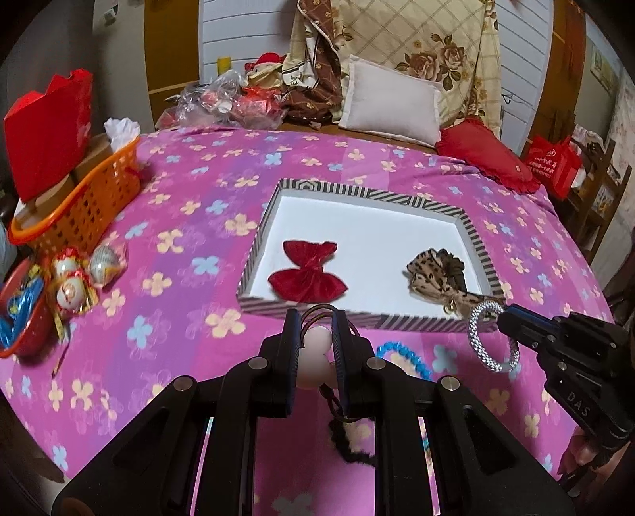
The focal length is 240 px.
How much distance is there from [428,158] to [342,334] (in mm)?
659

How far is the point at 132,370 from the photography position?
19.2 cm

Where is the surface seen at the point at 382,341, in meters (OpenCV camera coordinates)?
(0.074, 0.088, 0.248)

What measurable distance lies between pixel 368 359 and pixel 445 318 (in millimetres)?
189

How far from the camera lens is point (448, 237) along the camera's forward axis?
14.69 inches

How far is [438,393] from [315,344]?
7.1cm

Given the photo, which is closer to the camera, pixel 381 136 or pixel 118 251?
pixel 118 251

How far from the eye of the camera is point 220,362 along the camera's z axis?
21.8 centimetres

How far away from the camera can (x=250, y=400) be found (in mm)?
63

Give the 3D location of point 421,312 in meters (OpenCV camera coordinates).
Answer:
(0.131, 0.064, 0.273)

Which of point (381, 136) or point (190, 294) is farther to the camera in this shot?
point (381, 136)

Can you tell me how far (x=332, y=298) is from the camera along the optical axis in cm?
26.5

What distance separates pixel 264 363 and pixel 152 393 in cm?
20.6

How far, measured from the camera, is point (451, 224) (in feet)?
1.305

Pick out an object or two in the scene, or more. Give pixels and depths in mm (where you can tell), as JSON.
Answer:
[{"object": "pink charm", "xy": [318, 341], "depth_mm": 122}, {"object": "red velvet bow", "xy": [308, 274], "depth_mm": 269}, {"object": "leopard-print scrunchie bow", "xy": [431, 278], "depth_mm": 273}, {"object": "orange basket", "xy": [79, 203]}, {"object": "striped-rim white tray", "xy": [262, 234], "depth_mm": 309}, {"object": "blue bead bracelet", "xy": [405, 355]}]

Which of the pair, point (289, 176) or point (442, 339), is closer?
point (442, 339)

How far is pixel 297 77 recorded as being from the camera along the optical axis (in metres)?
0.746

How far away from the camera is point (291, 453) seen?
165 mm
